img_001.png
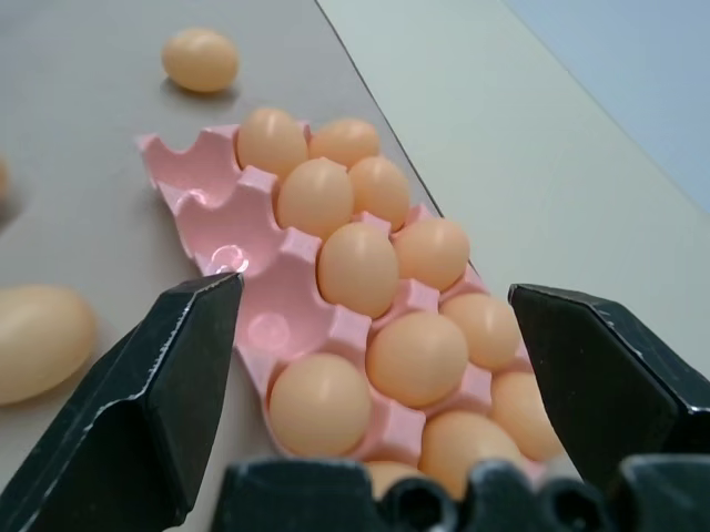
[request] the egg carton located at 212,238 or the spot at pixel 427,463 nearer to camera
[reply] The spot at pixel 427,463.
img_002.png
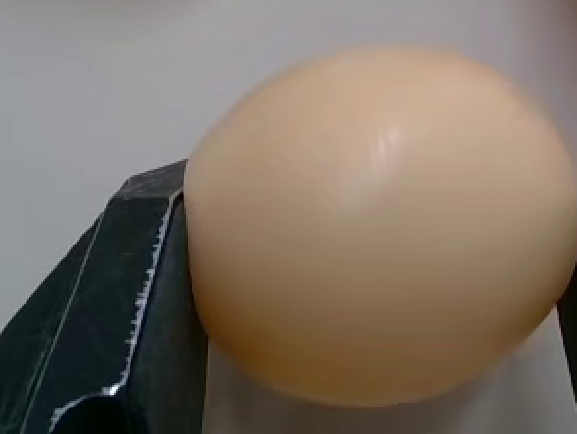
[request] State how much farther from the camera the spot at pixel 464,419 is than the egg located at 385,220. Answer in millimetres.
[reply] 26 mm.
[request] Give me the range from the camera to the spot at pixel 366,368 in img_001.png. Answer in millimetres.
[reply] 187 mm.
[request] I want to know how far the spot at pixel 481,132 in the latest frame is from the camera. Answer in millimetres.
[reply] 78 mm.
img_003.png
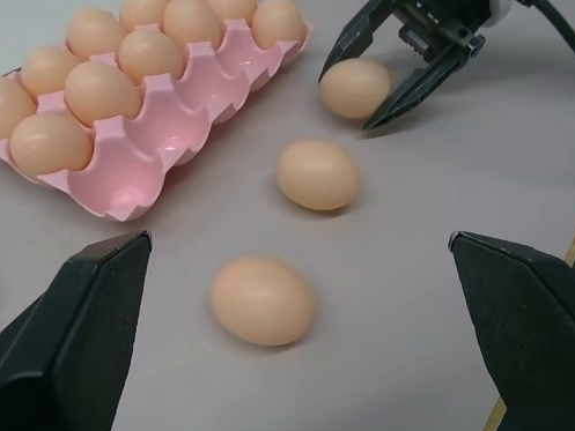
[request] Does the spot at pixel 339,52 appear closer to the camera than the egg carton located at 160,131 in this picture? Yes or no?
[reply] No.
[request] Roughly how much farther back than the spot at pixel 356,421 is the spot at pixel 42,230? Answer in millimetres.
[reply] 47 mm.
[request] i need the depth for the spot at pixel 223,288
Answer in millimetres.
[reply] 193 mm.
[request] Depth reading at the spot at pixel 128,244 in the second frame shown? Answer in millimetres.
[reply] 76 mm.
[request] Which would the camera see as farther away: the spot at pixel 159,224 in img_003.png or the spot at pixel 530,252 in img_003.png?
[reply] The spot at pixel 159,224 in img_003.png.
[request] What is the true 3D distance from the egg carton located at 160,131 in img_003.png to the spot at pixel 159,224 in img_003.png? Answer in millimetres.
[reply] 61 mm.
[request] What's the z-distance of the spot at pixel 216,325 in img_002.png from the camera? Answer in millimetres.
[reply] 82 mm.
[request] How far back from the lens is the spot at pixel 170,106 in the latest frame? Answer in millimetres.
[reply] 270 mm.
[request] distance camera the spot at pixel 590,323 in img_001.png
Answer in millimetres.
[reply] 72 mm.
